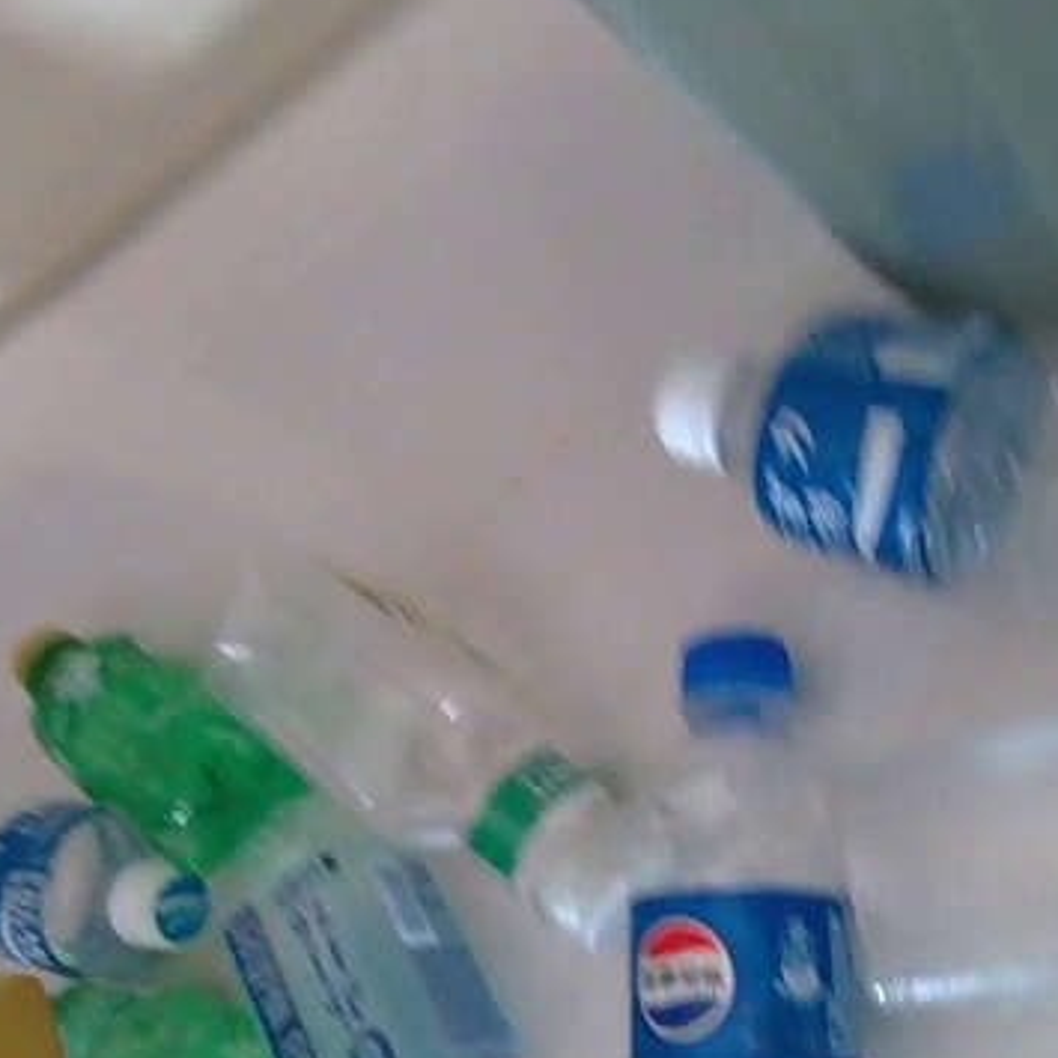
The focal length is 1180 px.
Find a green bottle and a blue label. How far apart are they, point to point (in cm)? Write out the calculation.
Green bottle: pixel (126, 716), depth: about 40.9 cm
Blue label: pixel (743, 970), depth: about 26.6 cm
Difference across the image: about 20.2 cm
Depth difference = 40.9 - 26.6 = 14.3 cm
Straight-line distance = sqrt(difference across the image^2 + depth difference^2) = sqrt(20.2^2 + 14.3^2) = 24.7 cm
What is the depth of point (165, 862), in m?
0.413
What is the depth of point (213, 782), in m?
0.390
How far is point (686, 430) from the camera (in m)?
0.318
